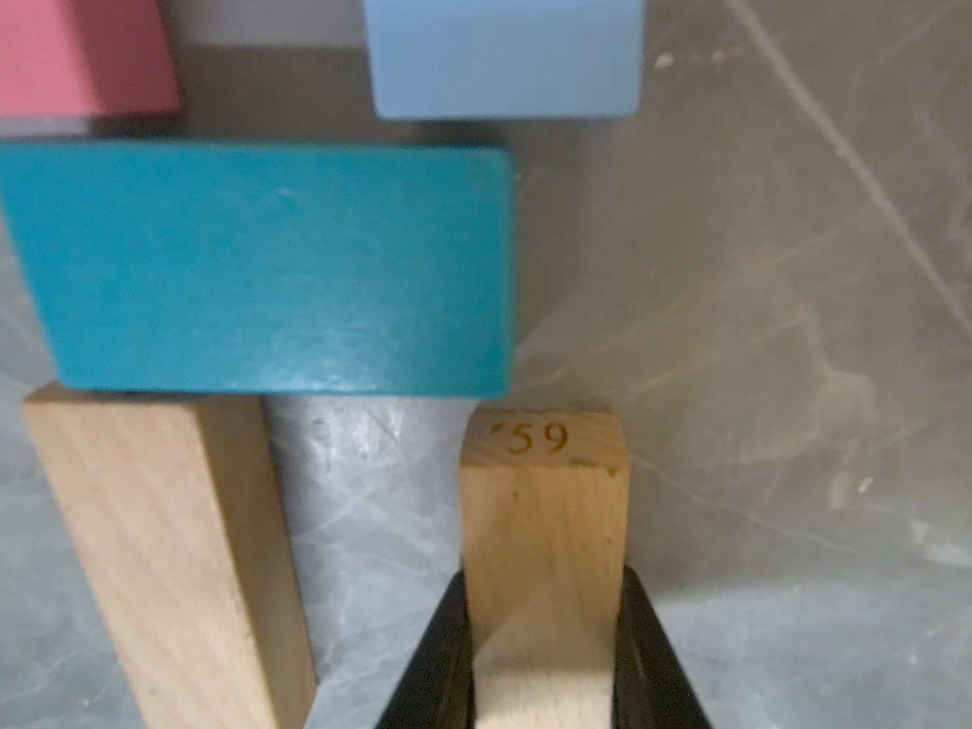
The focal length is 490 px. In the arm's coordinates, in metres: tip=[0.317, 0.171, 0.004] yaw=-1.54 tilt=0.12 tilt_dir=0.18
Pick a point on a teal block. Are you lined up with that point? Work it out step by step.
Teal block: pixel (266, 272)
Where the gripper would land: (536, 596)
Gap right in the picture ≈ -0.032 m
Gap up in the picture ≈ 0.064 m
Picture right, in the arm's axes = (cos(yaw), sin(yaw)) = (cos(-1.54), sin(-1.54)) = (0.031, -1.000)
Picture up, in the arm's axes = (-sin(yaw), cos(yaw)) = (1.000, 0.031)
Move = gap right × picture right + gap up × picture up = -0.032 × (0.031, -1.000) + 0.064 × (1.000, 0.031) = (0.063, 0.034) m
Goal = tip + move = (0.317, 0.171) + (0.063, 0.034) = (0.380, 0.205) m
Distance to move = √(0.063² + 0.034²) = 0.072 m
Lined up (within 0.02 m)? 0.072 ≥ 0.02, so no
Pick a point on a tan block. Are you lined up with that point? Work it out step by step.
Tan block: pixel (541, 481)
Where the gripper would land: (536, 596)
Gap right in the picture ≈ 0.001 m
Gap up in the picture ≈ 0.035 m
Picture right, in the arm's axes = (cos(yaw), sin(yaw)) = (cos(-1.54), sin(-1.54)) = (0.031, -1.000)
Picture up, in the arm's axes = (-sin(yaw), cos(yaw)) = (1.000, 0.031)
Move = gap right × picture right + gap up × picture up = 0.001 × (0.031, -1.000) + 0.035 × (1.000, 0.031) = (0.035, 0.000) m
Goal = tip + move = (0.317, 0.171) + (0.035, 0.000) = (0.352, 0.171) m
Distance to move = √(0.035² + 0.000²) = 0.035 m
Lined up (within 0.02 m)? 0.035 ≥ 0.02, so no
